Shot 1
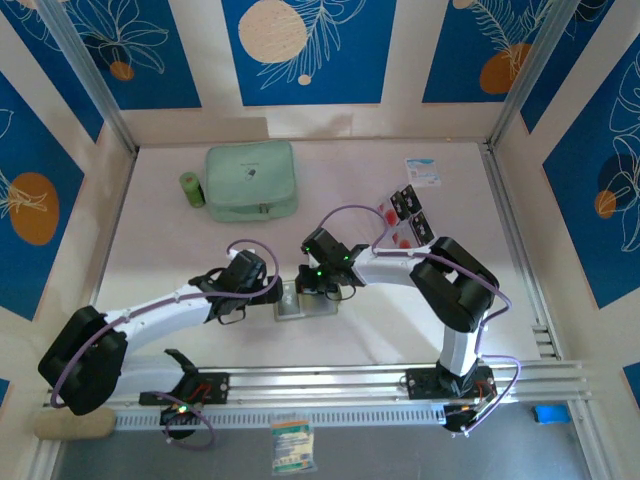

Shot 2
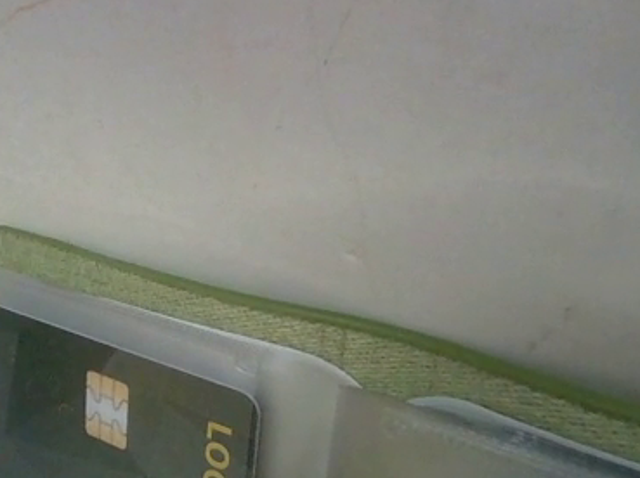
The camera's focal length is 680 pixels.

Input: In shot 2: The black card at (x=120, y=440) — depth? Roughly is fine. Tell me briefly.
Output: 108 mm or so.
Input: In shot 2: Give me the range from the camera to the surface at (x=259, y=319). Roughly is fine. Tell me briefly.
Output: Roughly 95 mm.
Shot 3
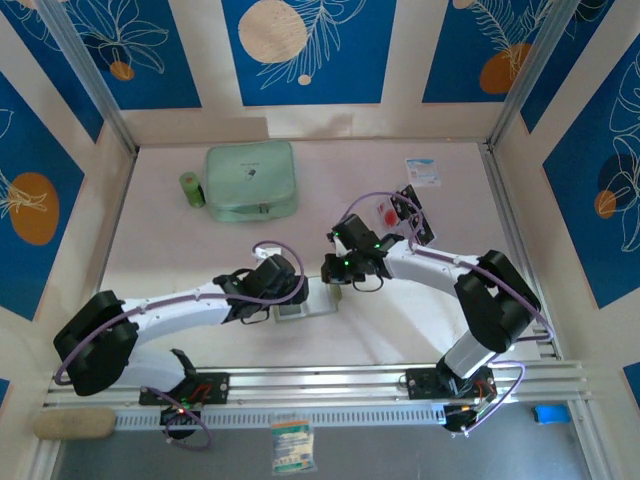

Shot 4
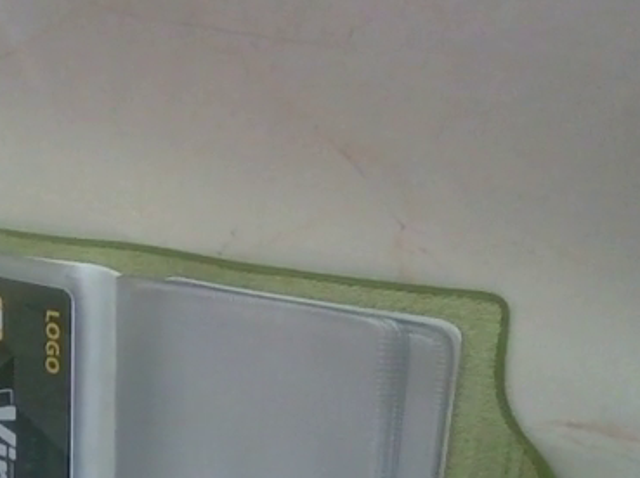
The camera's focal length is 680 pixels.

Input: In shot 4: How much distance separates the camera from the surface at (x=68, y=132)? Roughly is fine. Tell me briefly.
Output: I'd say 160 mm.
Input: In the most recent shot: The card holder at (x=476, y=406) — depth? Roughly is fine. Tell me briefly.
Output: About 126 mm from the camera.
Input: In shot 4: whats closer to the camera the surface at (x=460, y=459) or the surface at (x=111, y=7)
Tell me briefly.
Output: The surface at (x=460, y=459).
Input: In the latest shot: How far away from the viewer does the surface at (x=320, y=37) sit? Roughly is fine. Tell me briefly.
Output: Roughly 133 mm from the viewpoint.
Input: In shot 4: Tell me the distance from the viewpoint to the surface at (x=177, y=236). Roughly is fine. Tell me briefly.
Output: I'd estimate 150 mm.
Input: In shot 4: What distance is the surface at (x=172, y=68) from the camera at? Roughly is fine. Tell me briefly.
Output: It's about 146 mm away.
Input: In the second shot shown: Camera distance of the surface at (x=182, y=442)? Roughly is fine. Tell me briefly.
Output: About 102 mm from the camera.
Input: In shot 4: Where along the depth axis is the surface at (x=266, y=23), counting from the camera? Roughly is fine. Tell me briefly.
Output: I'd estimate 137 mm.
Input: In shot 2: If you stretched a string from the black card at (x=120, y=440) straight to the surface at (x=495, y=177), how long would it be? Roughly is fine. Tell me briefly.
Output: Estimated: 72 mm.
